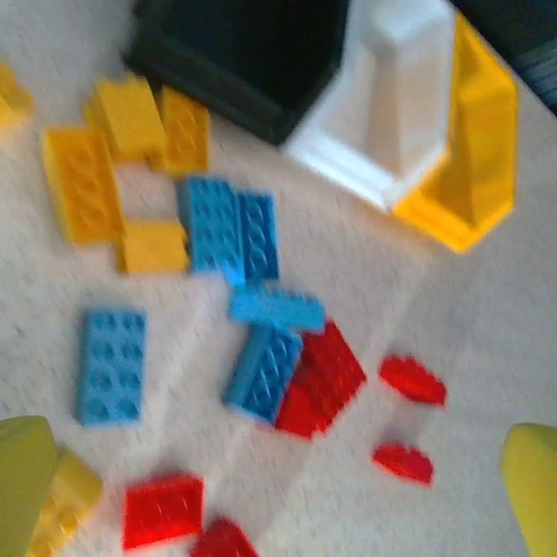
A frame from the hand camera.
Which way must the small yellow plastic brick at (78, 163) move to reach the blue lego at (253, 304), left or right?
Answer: right
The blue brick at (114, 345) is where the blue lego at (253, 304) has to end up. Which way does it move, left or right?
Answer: left
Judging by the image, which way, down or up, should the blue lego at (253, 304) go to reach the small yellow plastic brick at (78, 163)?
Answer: up
